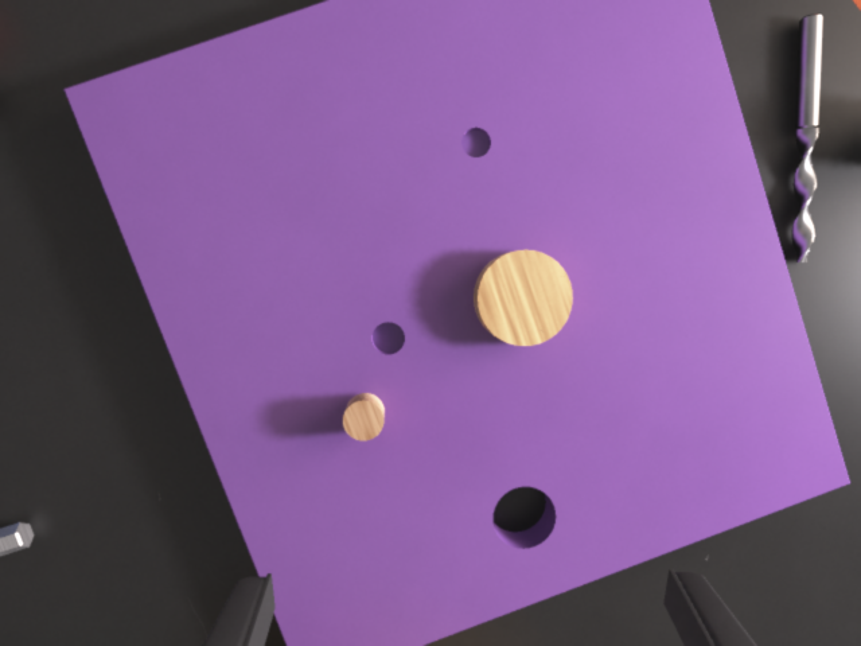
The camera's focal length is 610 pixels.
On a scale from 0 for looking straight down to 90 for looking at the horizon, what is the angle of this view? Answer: 6°
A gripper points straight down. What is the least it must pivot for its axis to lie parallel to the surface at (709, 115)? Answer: 90°
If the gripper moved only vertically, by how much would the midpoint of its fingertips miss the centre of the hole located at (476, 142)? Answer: 10.9 centimeters
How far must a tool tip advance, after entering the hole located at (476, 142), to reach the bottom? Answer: 0.3 centimeters
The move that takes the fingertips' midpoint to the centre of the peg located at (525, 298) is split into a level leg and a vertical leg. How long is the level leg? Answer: 6.4 centimeters
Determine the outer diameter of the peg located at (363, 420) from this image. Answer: 1.3 centimeters
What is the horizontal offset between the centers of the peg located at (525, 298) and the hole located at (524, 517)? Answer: 7.4 centimeters
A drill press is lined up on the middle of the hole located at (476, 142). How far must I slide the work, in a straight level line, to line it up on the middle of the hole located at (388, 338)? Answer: 6.9 centimeters
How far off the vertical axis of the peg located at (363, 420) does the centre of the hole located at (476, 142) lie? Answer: 9.4 centimeters
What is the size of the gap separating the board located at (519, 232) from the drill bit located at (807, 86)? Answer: 0.9 centimeters
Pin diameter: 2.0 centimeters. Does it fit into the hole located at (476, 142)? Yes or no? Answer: No
